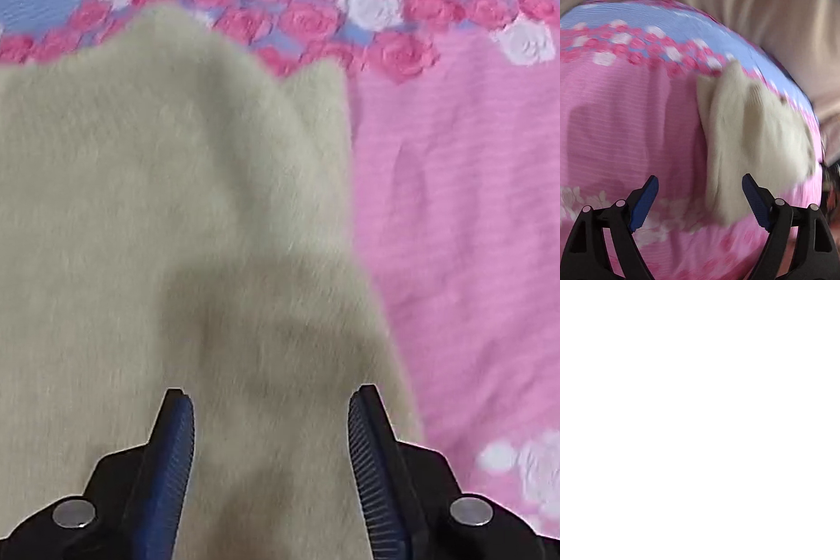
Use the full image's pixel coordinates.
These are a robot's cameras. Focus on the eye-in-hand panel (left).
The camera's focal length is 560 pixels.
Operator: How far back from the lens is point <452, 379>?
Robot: 187 mm
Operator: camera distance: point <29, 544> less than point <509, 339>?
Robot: yes
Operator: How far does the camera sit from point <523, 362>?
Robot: 186 mm
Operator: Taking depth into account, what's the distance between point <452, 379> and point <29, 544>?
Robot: 153 mm
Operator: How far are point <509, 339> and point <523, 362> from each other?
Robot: 10 mm
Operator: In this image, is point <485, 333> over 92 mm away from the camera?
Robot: yes
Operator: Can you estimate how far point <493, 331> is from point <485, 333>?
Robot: 3 mm
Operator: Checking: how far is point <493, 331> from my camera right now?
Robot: 192 mm
